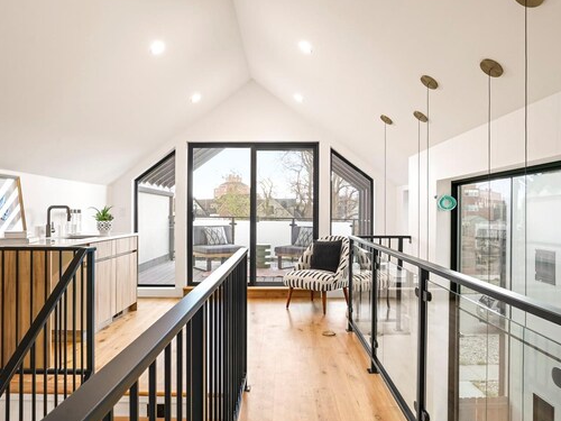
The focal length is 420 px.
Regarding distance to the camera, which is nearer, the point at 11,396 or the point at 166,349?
the point at 166,349

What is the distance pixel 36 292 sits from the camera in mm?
3220

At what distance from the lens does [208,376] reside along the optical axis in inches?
63.4

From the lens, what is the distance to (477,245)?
12.3 feet

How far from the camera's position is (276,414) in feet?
8.16

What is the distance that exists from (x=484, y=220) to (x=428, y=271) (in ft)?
6.51

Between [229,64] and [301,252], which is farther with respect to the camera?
[301,252]

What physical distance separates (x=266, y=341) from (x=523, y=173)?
248 cm

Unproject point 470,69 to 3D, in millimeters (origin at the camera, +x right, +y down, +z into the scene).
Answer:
(1151, -859, 2595)

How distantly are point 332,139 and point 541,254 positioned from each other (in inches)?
137

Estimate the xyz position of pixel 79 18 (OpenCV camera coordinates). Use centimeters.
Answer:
(-127, -121, 260)

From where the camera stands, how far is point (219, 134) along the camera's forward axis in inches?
230

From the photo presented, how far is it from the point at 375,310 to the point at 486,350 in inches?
60.2

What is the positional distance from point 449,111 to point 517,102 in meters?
0.65

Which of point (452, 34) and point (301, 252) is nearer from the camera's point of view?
point (452, 34)

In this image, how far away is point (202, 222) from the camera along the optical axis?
595cm

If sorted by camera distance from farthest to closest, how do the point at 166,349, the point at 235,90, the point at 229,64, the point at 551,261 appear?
the point at 235,90, the point at 229,64, the point at 551,261, the point at 166,349

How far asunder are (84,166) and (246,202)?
7.23ft

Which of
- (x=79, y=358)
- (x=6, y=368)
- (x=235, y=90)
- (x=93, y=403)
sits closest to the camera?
(x=93, y=403)

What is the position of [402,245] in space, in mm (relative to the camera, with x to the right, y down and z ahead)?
(1465, 419, 5139)

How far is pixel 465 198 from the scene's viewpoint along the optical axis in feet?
13.1

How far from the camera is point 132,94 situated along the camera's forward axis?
154 inches

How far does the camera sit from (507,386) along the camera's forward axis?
1.45m
